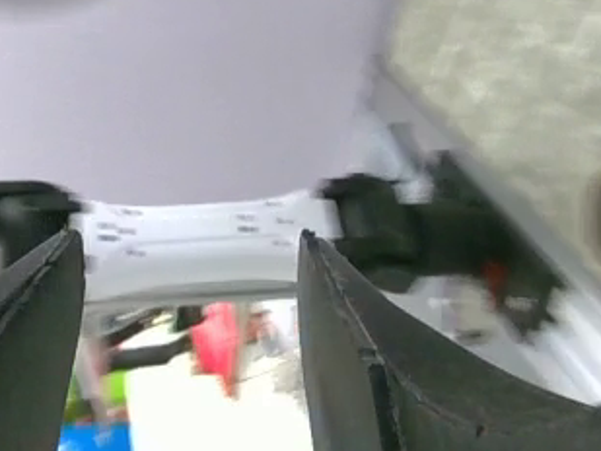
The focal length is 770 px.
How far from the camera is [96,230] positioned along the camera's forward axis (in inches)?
21.67

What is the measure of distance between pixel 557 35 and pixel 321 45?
1.105ft

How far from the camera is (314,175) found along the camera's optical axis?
0.95 meters

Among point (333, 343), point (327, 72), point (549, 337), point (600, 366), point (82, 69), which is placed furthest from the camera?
point (327, 72)

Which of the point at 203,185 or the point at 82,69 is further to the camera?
the point at 203,185

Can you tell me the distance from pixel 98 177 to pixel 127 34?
181 millimetres

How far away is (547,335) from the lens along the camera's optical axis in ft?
1.96

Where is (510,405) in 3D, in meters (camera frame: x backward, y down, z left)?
(-0.071, 0.015, -0.018)

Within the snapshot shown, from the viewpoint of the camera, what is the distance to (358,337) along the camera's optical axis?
0.09 metres

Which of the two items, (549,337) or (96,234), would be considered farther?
(549,337)

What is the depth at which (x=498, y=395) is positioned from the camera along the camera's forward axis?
2.98 inches

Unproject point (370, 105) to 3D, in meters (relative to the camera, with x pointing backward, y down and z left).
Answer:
(-0.894, -0.140, -0.080)

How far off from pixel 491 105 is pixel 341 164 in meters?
0.32

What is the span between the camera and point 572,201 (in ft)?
1.84

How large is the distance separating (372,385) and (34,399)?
54mm

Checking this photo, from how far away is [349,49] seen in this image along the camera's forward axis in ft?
2.82

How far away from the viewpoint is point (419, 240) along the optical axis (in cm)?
62.8

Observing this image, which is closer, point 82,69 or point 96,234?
point 96,234

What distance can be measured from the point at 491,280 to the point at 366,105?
32.5cm

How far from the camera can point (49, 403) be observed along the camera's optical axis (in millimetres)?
118

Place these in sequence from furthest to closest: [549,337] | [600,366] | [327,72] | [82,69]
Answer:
[327,72], [82,69], [549,337], [600,366]

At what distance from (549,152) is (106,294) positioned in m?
0.34

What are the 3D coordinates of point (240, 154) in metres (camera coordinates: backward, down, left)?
(-0.904, -0.085, 0.073)
